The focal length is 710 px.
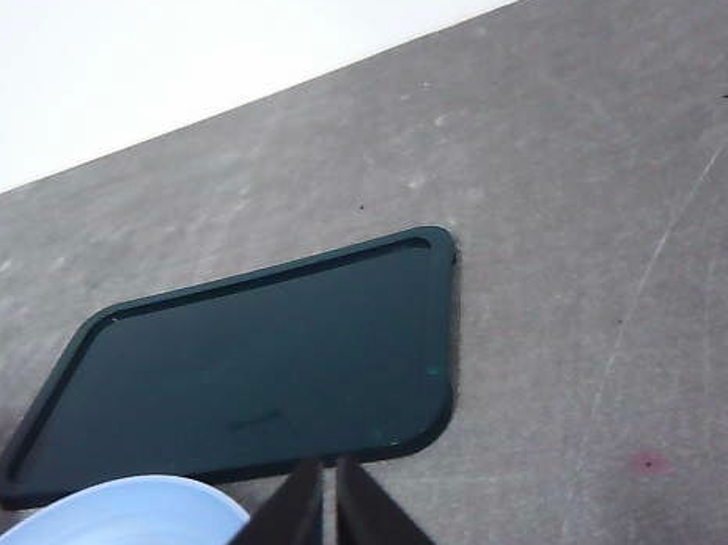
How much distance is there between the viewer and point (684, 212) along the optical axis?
0.364m

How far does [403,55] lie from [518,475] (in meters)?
0.508

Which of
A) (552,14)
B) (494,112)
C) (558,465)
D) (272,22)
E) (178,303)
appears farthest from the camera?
(272,22)

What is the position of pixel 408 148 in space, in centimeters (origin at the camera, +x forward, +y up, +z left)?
(53.4, 9.2, -3.2)

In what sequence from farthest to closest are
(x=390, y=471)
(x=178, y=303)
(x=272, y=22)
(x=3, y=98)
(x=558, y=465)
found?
(x=3, y=98), (x=272, y=22), (x=178, y=303), (x=390, y=471), (x=558, y=465)

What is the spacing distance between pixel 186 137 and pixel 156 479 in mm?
514

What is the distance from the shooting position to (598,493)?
25.9cm

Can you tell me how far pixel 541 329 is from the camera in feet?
1.101

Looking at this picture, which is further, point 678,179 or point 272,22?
point 272,22

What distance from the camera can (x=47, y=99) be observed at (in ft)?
2.560

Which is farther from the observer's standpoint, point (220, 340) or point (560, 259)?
point (220, 340)

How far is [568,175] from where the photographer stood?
42.8cm

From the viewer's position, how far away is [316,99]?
2.276 feet

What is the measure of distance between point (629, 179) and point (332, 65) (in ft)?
1.358

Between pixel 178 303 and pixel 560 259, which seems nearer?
pixel 560 259

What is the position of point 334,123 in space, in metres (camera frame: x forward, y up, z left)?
(0.629, 0.131, 0.026)

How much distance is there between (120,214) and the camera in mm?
654

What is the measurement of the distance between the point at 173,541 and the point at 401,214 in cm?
24.5

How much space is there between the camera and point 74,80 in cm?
76.5

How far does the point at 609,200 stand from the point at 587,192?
0.016 m

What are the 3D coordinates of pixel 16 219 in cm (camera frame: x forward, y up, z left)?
(75.9, 5.8, 37.7)

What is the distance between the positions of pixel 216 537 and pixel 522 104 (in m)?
0.369

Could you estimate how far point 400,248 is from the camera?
42.2cm
